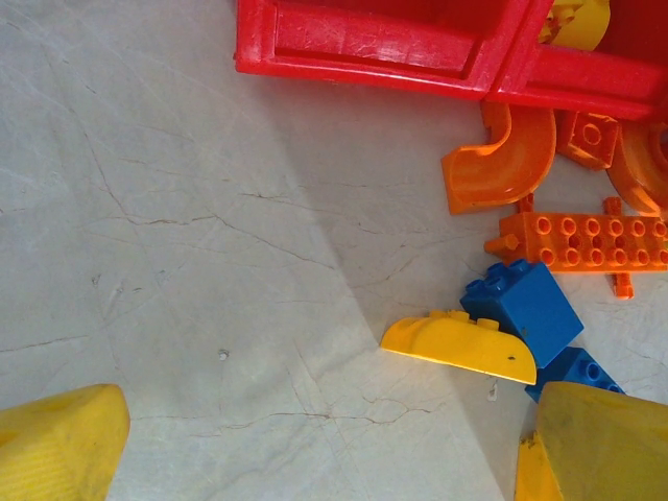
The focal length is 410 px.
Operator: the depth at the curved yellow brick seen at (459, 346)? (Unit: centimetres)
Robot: 17.2
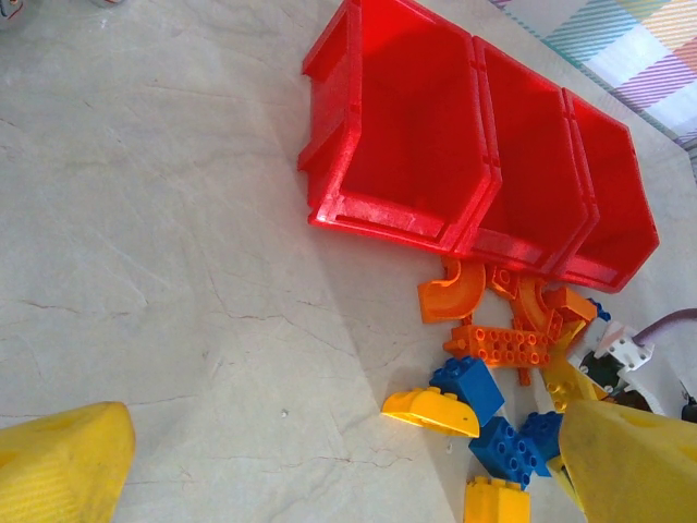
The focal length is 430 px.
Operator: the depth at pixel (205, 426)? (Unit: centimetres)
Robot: 23.8
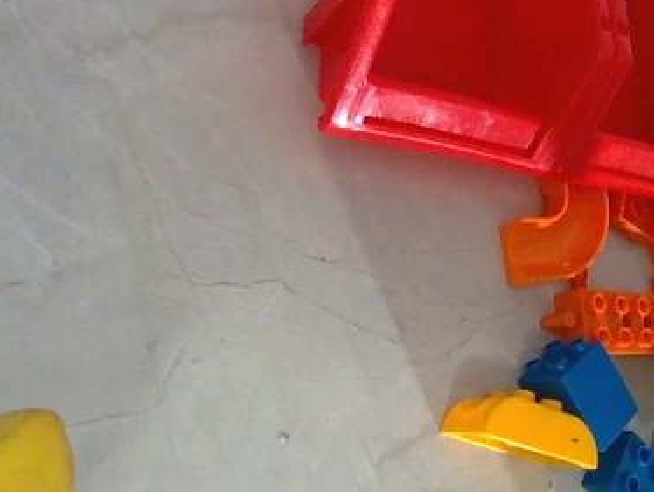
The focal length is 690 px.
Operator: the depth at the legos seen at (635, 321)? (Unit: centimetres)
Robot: 34.3
